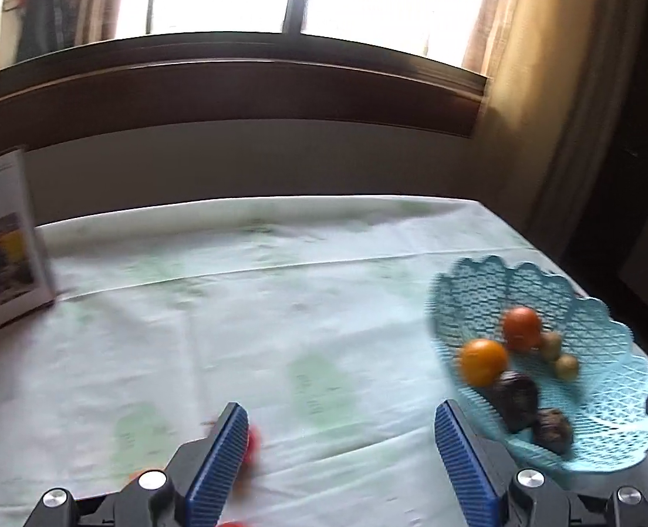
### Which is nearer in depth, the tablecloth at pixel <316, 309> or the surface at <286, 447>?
the surface at <286, 447>

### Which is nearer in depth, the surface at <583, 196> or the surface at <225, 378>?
the surface at <225, 378>

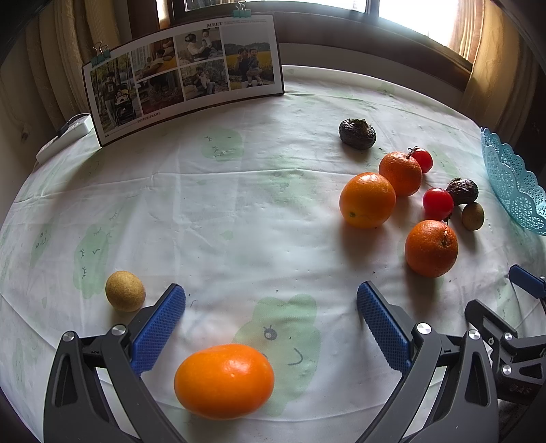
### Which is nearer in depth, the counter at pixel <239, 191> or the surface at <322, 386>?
the surface at <322, 386>

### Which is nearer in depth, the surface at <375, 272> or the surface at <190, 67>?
the surface at <375, 272>

